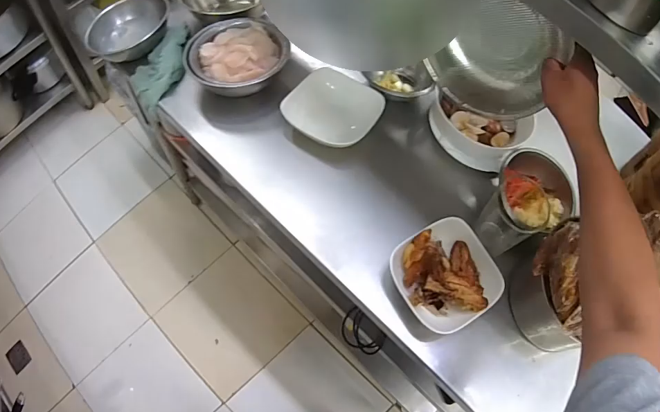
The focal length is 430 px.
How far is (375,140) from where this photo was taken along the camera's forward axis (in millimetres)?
732

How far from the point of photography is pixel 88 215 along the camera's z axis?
1.571m

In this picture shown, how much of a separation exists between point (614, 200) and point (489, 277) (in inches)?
10.51

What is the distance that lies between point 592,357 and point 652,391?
0.249 feet

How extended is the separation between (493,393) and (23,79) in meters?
1.980

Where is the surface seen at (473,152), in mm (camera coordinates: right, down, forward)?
(254, -97, 720)

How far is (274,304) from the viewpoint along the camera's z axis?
1.405 meters

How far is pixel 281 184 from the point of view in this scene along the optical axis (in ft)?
5.045

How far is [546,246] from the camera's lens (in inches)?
19.94

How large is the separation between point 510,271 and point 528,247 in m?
0.051

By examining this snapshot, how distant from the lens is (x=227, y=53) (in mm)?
723

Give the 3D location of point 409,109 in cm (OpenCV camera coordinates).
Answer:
(14.5, -17.7, 75.9)

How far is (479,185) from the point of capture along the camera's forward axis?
2.367 feet

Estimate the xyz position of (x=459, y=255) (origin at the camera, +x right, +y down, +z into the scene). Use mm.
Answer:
(197, 72, 624)

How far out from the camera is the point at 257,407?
1.292 m

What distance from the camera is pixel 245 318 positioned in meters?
1.400
